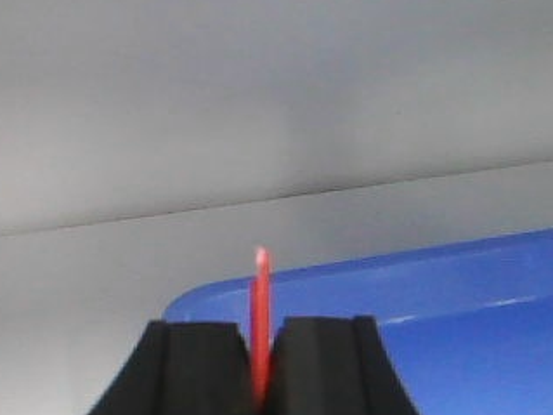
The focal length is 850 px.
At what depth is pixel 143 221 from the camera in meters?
0.581

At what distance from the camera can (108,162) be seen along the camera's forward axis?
1.898 ft

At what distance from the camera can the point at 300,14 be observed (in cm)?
58.3

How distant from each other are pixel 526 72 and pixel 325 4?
0.172 meters

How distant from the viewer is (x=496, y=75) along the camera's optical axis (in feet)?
2.107

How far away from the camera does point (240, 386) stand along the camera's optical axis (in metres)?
0.098

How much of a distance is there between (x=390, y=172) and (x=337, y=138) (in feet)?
0.173

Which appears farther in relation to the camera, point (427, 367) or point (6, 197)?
point (6, 197)

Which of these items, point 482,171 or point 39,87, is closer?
point 39,87

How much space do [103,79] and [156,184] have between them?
0.274ft

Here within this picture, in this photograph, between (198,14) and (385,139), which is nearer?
(198,14)

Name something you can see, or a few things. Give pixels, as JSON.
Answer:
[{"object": "red spoon", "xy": [259, 311]}]

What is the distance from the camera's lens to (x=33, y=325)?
0.455 m

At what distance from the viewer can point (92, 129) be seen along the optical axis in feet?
1.863

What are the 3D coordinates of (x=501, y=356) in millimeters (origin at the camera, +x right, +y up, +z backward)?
(105, -69, -406)

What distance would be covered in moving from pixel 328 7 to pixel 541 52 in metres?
0.176

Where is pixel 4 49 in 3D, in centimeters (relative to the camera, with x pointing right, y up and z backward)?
(-17.3, 10.0, -53.4)

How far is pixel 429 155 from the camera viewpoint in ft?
2.127
